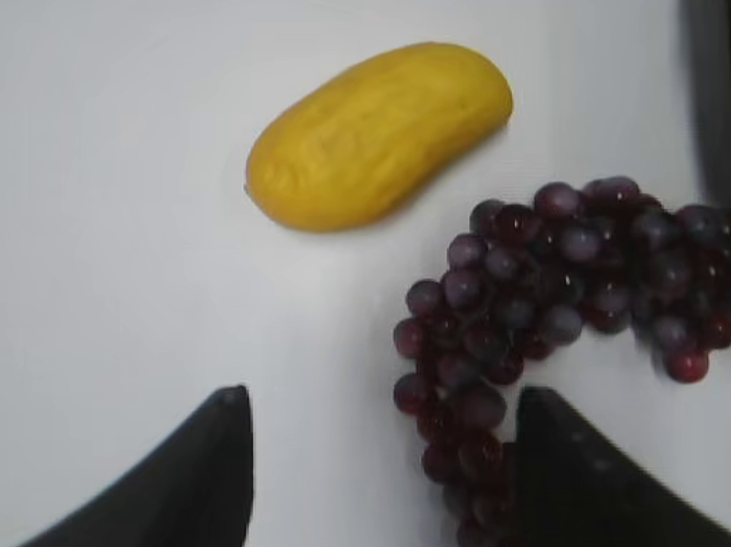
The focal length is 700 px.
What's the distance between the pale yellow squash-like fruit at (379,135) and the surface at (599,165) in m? 0.119
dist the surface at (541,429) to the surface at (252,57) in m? 0.275
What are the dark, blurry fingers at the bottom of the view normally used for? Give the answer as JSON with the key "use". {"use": "gripping and picking up objects"}
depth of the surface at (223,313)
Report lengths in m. 0.332
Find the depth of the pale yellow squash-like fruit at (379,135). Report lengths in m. 0.287
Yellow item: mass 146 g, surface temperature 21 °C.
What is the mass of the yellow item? The yellow item has a mass of 146 g.
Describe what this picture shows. A yellow, elongated fruit and a curved bunch of dark red-purple grapes lie on a white surface, with dark gripper fingers at the bottom edge.
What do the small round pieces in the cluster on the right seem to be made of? They look like smooth, shiny plastic, though they could be real fruit.
